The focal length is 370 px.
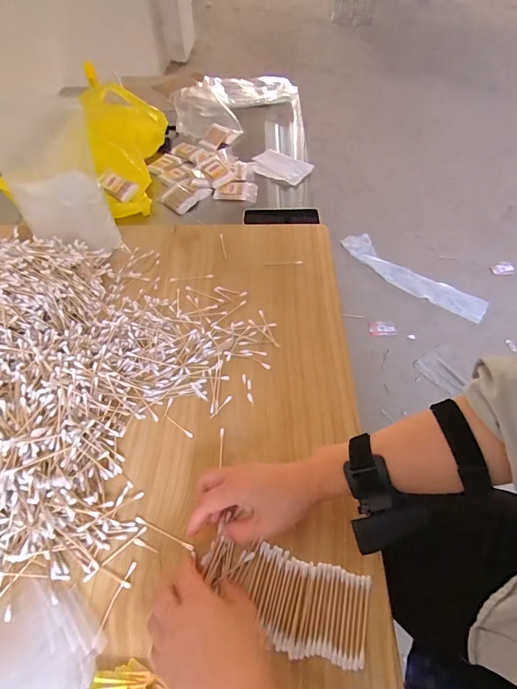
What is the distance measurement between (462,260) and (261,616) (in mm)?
1522

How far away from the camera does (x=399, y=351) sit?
117.8 centimetres

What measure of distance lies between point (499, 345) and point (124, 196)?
48.11 inches

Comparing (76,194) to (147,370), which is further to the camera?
(76,194)

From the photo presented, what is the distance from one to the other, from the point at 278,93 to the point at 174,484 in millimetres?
1296

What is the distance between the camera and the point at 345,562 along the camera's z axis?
367mm

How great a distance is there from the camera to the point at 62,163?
0.565m

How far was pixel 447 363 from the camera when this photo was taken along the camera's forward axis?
114.9 centimetres

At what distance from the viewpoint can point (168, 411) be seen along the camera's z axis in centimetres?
47.5

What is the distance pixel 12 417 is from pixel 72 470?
8.5 centimetres

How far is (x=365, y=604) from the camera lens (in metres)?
0.347

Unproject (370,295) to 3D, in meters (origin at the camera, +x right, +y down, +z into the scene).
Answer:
(0.408, -0.179, 1.333)

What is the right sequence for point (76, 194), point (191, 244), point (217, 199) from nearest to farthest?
point (76, 194) < point (191, 244) < point (217, 199)

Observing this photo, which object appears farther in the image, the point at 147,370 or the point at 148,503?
the point at 147,370

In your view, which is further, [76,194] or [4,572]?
[76,194]

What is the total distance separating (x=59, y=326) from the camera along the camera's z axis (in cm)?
53.2

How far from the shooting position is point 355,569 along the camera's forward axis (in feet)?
1.191

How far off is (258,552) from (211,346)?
273 millimetres

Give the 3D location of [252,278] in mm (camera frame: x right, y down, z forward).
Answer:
(-10, -114, 632)

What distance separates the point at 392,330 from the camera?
48.66 inches

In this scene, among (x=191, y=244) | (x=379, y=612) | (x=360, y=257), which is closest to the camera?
(x=379, y=612)

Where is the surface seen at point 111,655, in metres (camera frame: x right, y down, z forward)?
(-0.130, 0.275, 0.325)

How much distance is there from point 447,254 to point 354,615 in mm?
1464
